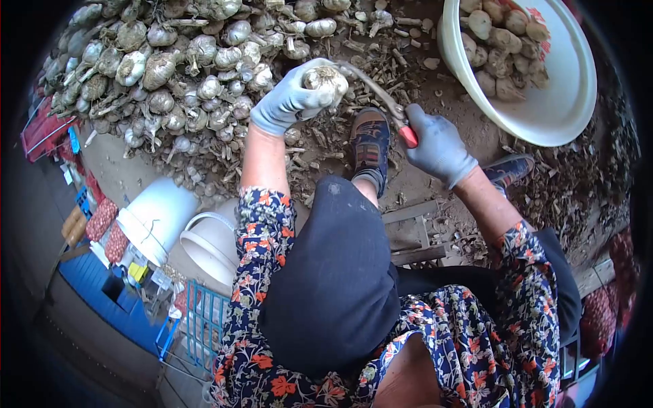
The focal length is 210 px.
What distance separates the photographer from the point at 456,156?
0.775 feet

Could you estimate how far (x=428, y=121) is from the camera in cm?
23.1

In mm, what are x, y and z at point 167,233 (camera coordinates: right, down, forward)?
(-640, 91, 656)

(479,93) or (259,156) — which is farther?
(259,156)

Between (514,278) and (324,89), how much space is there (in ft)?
1.188

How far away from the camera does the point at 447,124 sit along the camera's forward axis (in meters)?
0.230

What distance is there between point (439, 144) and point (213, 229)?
0.699 metres

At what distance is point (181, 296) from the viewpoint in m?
2.651

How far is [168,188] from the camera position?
0.677 metres

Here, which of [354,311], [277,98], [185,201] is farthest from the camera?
[185,201]

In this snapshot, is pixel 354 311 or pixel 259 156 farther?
pixel 259 156

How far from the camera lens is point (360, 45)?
1.049 feet

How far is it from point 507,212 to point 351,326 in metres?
0.250

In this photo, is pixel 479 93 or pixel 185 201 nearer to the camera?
pixel 479 93

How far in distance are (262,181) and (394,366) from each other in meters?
0.288

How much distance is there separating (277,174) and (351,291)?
0.210 meters

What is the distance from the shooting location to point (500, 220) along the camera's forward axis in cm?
20.9

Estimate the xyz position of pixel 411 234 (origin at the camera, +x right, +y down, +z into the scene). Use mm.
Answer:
(280, 76, 652)

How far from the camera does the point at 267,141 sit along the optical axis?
0.283m

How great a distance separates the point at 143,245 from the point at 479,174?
38.92 inches

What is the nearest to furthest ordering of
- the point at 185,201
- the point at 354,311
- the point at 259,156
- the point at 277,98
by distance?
the point at 354,311, the point at 277,98, the point at 259,156, the point at 185,201

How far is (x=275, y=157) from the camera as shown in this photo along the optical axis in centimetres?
29.9

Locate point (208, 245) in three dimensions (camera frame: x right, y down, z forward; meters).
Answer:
(-0.390, 0.113, 0.606)
